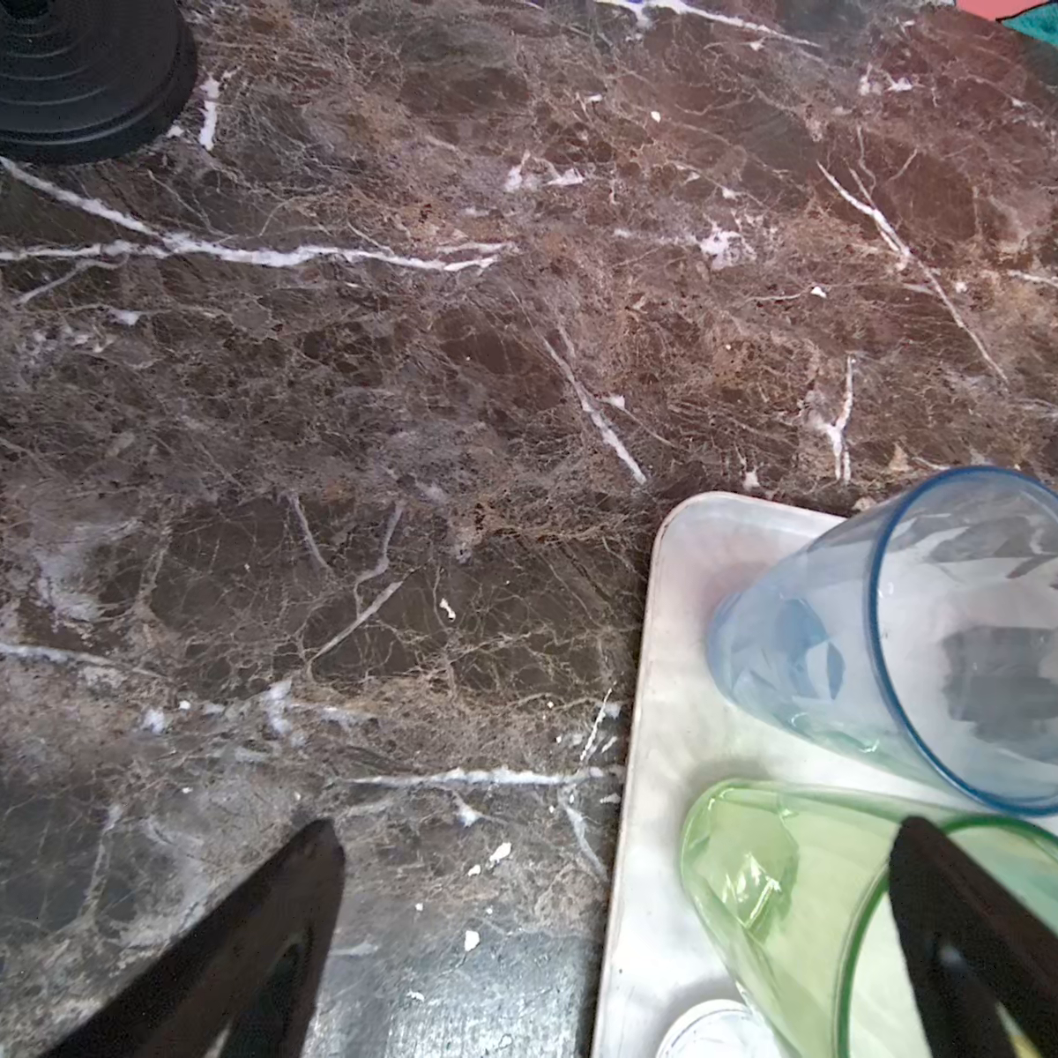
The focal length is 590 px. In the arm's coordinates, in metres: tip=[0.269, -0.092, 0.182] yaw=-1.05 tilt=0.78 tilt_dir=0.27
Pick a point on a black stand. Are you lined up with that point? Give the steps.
Black stand: pixel (48, 78)
Spot straight below the gripper: (518, 755)
Offset right in the picture: about -0.215 m
Offset up in the picture: about 0.264 m
Picture right, in the arm's axes = (cos(yaw), sin(yaw)) = (cos(-1.05), sin(-1.05)) = (0.498, -0.867)
Picture up, in the arm's axes = (-sin(yaw), cos(yaw)) = (0.867, 0.498)
Move = offset right * picture right + offset up * picture up = -0.215 * (0.498, -0.867) + 0.264 * (0.867, 0.498) = (0.122, 0.318) m
Goal = tip + move = (0.269, -0.092) + (0.122, 0.318) = (0.391, 0.226) m
Distance to move = sqrt(0.122^2 + 0.318^2) = 0.341 m
Lined up (within 0.02 m)? 0.341 >= 0.02, so no
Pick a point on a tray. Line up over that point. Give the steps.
Tray: pixel (695, 743)
Spot straight below the gripper: (518, 755)
Offset right in the picture: about 0.078 m
Offset up in the picture: about 0.003 m
Picture right, in the arm's axes = (cos(yaw), sin(yaw)) = (cos(-1.05), sin(-1.05)) = (0.498, -0.867)
Picture up, in the arm's axes = (-sin(yaw), cos(yaw)) = (0.867, 0.498)
Move = offset right * picture right + offset up * picture up = 0.078 * (0.498, -0.867) + 0.003 * (0.867, 0.498) = (0.041, -0.066) m
Goal = tip + move = (0.269, -0.092) + (0.041, -0.066) = (0.310, -0.158) m
Distance to move = sqrt(0.041^2 + (-0.066)^2) = 0.078 m
Lined up before the move (within 0.02 m)? 0.078 >= 0.02, so no
